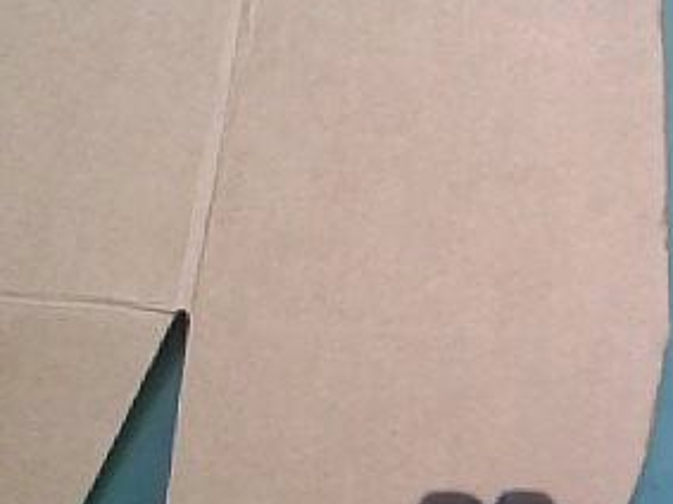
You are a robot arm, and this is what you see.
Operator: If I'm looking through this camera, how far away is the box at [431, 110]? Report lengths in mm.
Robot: That's 257 mm.
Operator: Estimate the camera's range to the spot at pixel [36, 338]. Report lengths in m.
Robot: The camera is 0.240 m from the spot at pixel [36, 338].
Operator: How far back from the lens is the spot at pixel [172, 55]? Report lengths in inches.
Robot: Maybe 10.6 in.
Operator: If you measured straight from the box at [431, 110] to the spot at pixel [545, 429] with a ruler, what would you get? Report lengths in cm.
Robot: Close to 7.6 cm.
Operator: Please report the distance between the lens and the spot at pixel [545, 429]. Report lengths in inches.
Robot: The depth is 8.8 in.
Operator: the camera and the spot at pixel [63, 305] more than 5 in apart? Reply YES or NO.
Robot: YES
